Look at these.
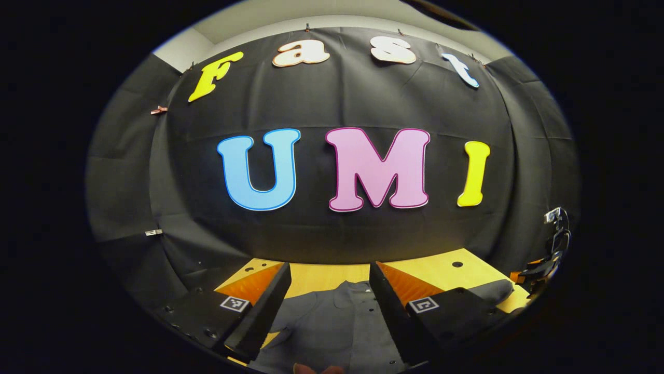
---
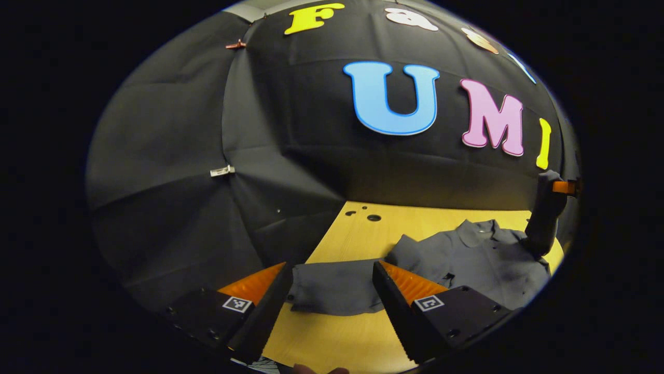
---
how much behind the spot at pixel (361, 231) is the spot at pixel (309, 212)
21.3 cm.
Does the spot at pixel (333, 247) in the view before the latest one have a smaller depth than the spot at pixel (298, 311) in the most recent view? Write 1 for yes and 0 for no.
0
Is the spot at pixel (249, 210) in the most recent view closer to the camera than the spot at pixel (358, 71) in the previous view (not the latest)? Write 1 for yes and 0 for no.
0
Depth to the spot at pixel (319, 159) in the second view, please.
65.0 cm.
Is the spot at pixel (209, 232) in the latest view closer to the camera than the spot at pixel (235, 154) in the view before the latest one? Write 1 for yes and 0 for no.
1
